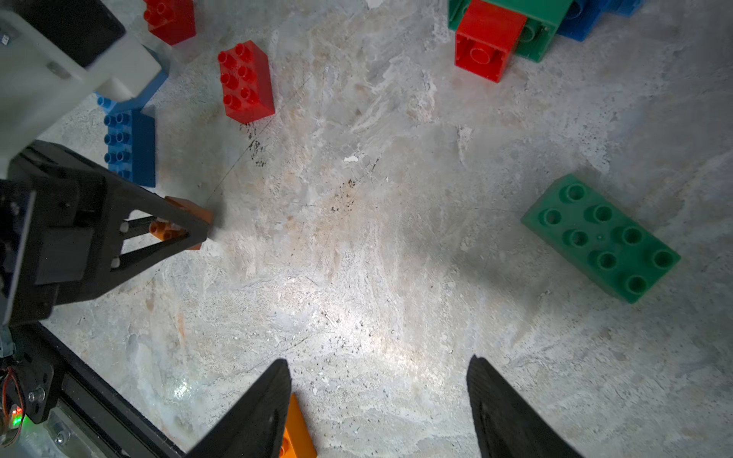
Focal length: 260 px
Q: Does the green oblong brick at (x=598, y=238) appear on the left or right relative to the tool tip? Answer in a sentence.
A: To line up with the green oblong brick at (x=598, y=238), the gripper must shift right.
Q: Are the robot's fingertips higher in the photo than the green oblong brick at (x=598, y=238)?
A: No.
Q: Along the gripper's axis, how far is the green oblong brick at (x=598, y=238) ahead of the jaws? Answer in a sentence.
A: Along the tool axis, the green oblong brick at (x=598, y=238) sits beyond the tool tip by 5.7cm.
